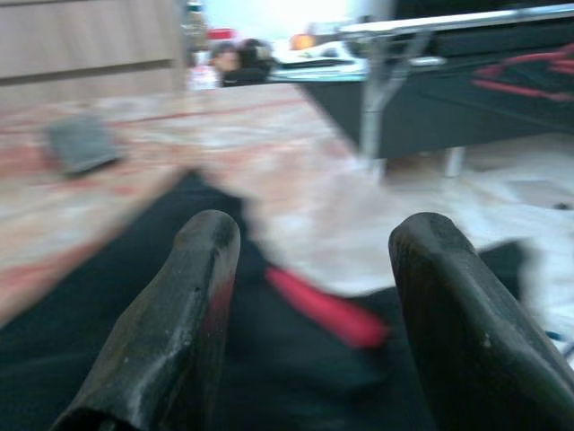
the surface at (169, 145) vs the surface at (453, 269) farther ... the surface at (169, 145)
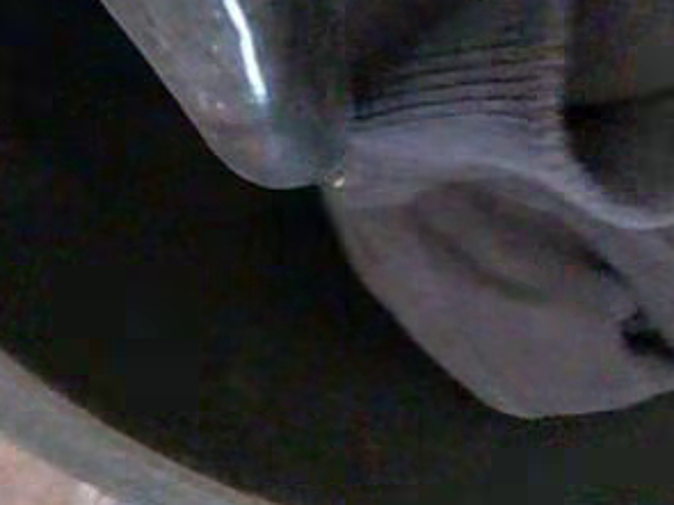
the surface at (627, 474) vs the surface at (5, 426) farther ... the surface at (627, 474)
